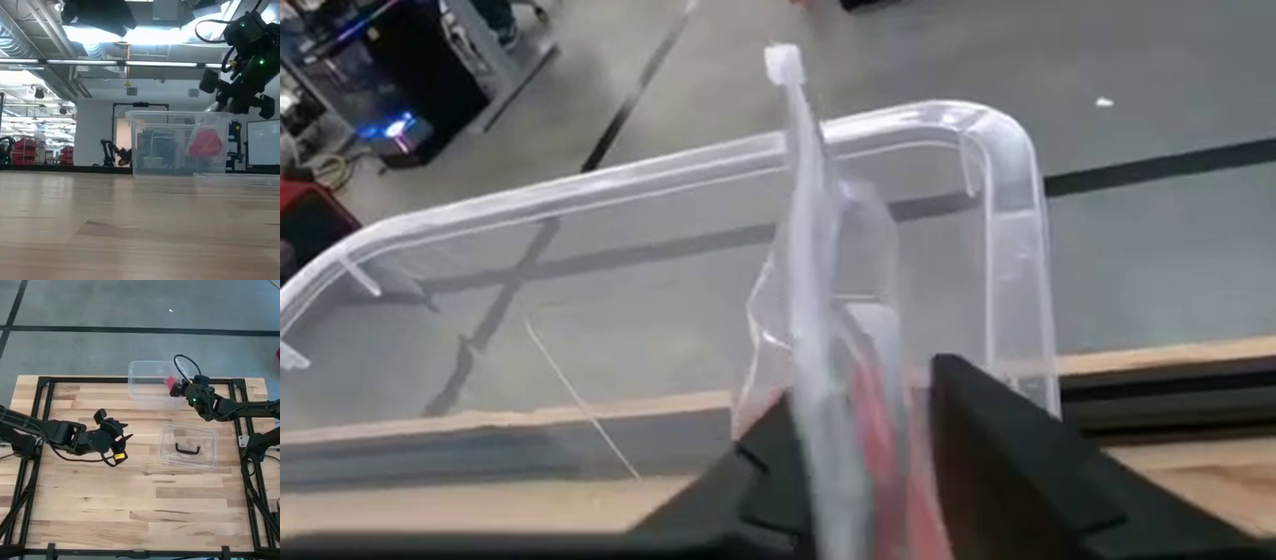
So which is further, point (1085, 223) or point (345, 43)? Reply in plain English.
I'd go with point (345, 43).
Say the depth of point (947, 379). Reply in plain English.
Around 0.10 m.
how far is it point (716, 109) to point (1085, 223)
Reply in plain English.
Straight line: 1.35 m.
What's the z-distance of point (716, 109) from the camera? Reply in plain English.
Its depth is about 2.41 m.
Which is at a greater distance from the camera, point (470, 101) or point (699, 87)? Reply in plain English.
Point (470, 101) is the more distant one.
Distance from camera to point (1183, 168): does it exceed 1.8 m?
Nope
